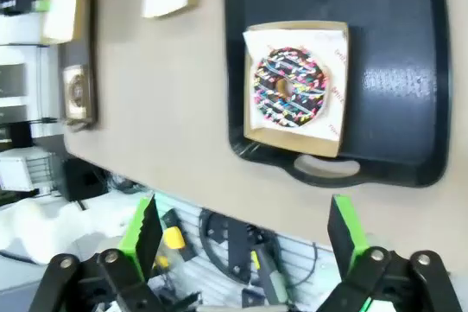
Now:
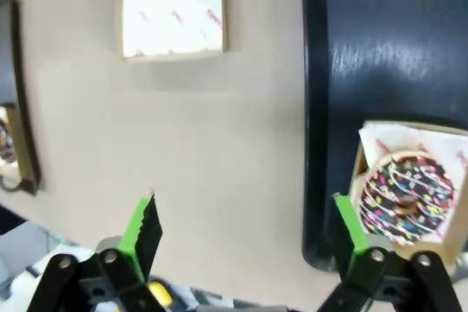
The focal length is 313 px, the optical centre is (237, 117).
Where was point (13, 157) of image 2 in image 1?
[81, 102]
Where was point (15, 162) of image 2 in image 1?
[82, 108]
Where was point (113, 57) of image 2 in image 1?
[141, 20]
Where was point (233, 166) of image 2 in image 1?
[198, 83]
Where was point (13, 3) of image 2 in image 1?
out of view
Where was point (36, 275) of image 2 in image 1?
[82, 208]
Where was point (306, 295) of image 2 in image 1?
[247, 201]
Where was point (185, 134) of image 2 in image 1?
[175, 65]
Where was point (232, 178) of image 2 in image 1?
[198, 92]
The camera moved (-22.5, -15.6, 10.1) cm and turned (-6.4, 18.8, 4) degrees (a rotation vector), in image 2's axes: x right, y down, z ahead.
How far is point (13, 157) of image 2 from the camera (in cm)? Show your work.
Match in image 1: (81, 102)
Lens distortion: too large to triangulate
Estimated depth ≈ 48.4 cm
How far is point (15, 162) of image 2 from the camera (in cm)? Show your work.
Match in image 1: (82, 108)
Lens distortion: too large to triangulate
Estimated depth ≈ 49.1 cm
